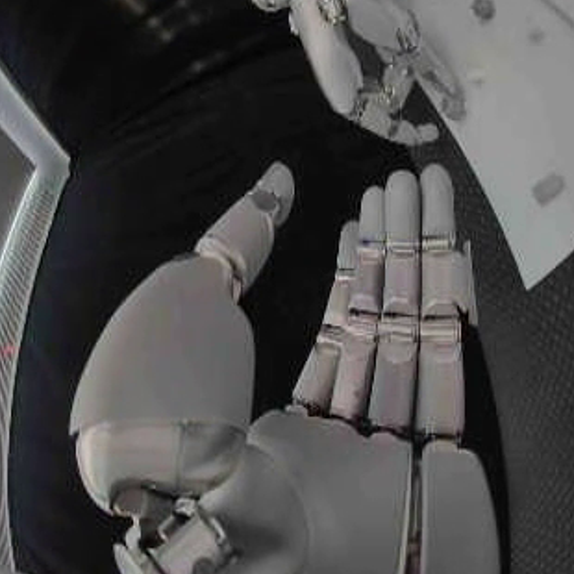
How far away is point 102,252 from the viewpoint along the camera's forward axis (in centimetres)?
97.2

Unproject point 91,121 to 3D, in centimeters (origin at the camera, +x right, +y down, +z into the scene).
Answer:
(-134.0, -89.4, 126.1)

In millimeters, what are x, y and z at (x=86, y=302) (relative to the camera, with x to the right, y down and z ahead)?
(-867, 67, 886)

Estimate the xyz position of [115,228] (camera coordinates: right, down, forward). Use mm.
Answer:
(-803, -210, 1007)

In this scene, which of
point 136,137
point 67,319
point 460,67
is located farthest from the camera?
point 136,137

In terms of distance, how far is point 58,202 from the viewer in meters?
1.236

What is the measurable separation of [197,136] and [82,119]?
99.8 cm

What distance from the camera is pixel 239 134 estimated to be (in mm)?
1037

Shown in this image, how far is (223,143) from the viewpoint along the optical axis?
1043 millimetres

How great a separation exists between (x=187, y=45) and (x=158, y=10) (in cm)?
24.7

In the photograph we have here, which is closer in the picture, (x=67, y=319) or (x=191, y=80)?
(x=67, y=319)

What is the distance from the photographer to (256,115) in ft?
3.485

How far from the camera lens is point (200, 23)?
1.024 metres

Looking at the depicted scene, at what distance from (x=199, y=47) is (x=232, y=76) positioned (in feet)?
0.818

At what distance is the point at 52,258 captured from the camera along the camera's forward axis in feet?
3.500

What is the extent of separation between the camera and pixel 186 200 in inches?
37.60

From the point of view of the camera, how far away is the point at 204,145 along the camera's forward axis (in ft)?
3.519

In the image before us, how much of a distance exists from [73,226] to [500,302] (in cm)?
173.9

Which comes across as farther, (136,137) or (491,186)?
(136,137)

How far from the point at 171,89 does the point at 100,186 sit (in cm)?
65.3

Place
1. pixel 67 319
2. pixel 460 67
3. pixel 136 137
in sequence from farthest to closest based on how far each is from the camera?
pixel 136 137
pixel 67 319
pixel 460 67

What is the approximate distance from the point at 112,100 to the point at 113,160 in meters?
0.344
